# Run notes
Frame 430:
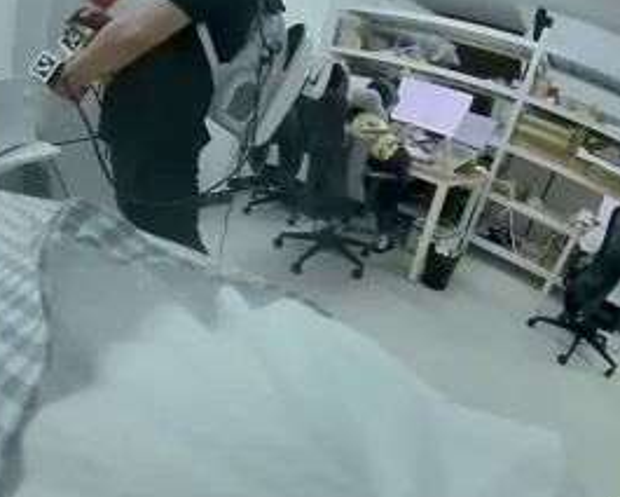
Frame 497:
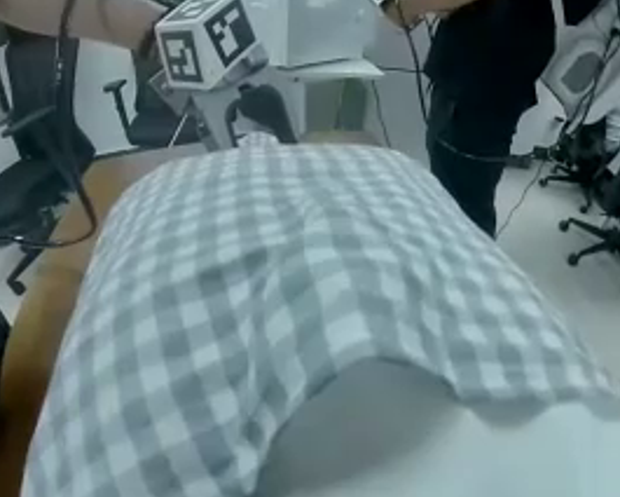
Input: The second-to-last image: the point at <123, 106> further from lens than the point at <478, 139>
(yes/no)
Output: no
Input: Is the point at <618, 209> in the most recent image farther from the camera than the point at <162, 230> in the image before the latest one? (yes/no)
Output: yes
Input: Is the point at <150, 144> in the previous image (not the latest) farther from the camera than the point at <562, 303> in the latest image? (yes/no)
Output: no
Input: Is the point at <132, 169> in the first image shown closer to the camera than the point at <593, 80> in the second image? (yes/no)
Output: no
